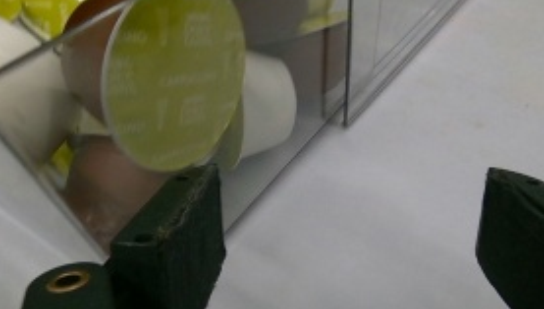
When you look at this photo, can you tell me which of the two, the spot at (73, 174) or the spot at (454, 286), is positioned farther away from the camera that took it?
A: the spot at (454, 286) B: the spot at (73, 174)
A: the spot at (454, 286)
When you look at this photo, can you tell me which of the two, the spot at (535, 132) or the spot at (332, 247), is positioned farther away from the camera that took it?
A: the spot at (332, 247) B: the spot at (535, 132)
B: the spot at (535, 132)
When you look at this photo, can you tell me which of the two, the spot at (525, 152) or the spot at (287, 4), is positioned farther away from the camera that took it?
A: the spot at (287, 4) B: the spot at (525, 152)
B: the spot at (525, 152)
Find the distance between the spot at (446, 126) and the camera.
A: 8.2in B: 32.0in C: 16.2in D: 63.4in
A: 8.2in
